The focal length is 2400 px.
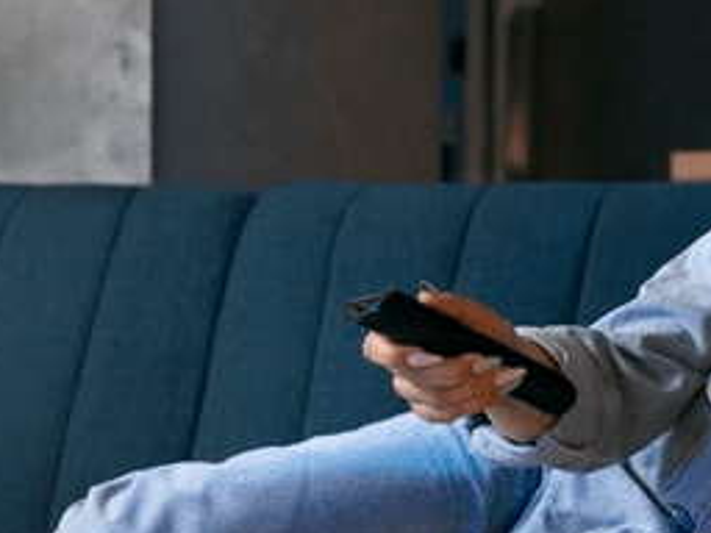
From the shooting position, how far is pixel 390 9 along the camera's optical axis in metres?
5.24

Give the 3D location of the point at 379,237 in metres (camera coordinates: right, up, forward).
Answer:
(0.03, 0.03, 2.73)

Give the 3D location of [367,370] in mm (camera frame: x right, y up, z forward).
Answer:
(14, -115, 2641)

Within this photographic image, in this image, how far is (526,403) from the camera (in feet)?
6.33

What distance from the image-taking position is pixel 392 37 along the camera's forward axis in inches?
208

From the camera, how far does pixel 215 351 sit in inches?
110

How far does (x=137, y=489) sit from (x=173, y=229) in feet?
2.32

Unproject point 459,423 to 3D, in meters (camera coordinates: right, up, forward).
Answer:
(0.09, -0.14, 2.08)

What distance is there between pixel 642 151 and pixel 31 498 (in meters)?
4.08

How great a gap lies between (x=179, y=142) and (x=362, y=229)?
1.51m

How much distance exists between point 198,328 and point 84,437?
183 mm

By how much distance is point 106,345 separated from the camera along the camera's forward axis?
284 cm

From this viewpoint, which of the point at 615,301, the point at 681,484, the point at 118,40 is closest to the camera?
the point at 681,484

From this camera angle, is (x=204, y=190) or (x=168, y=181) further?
(x=168, y=181)

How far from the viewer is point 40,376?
287 centimetres

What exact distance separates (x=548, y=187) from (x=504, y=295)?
0.14m

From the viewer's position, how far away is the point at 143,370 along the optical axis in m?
2.81

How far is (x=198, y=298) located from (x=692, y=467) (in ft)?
3.05

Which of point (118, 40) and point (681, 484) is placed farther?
point (118, 40)

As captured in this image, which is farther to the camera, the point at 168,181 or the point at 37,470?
the point at 168,181

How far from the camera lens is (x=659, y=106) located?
6.68 metres

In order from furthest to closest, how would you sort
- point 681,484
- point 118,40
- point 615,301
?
point 118,40 > point 615,301 > point 681,484

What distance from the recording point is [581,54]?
22.1ft
